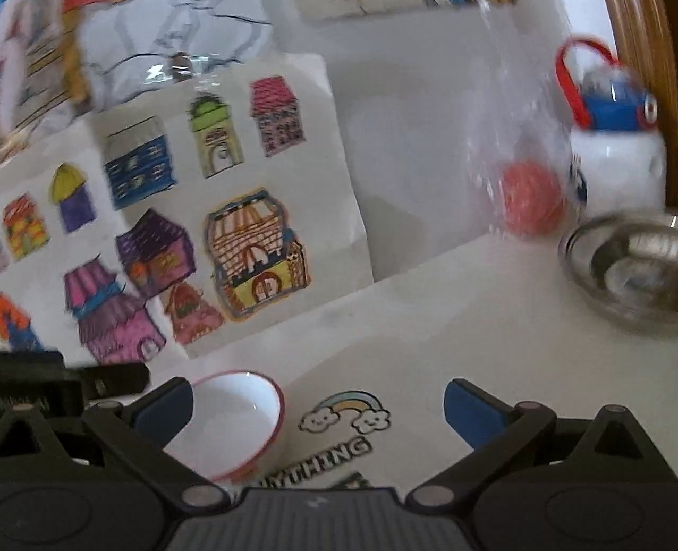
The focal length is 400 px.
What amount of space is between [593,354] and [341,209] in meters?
0.235

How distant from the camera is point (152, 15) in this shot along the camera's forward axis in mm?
230

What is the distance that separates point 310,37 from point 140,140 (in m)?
0.159

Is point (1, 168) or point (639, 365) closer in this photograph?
point (639, 365)

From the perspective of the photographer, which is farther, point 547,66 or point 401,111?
point 547,66

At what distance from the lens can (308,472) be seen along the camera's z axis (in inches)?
8.17

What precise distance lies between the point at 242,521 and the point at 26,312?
13.75 inches

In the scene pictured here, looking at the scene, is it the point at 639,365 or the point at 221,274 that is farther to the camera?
the point at 221,274

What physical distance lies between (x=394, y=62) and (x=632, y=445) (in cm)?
33.6

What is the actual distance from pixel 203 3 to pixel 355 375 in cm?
30.7

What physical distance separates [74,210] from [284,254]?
18.4 cm

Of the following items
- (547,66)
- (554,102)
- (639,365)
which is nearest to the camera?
(639,365)

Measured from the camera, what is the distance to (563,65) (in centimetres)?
29.4

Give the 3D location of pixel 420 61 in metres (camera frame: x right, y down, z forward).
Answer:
(0.076, -0.196, 0.317)

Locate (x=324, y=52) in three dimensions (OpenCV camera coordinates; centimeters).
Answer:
(-1.0, -18.4, 28.8)

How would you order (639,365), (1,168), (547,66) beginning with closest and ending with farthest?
(639,365) → (1,168) → (547,66)

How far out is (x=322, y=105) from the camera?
0.993 ft

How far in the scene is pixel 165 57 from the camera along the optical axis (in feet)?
0.812

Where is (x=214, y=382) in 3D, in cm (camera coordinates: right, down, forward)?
(-8.2, 7.2, 24.7)

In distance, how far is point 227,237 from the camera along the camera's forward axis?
1.046 feet

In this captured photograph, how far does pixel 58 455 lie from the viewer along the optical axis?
52 mm

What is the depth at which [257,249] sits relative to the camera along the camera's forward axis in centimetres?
33.0

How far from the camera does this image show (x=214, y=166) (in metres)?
0.295
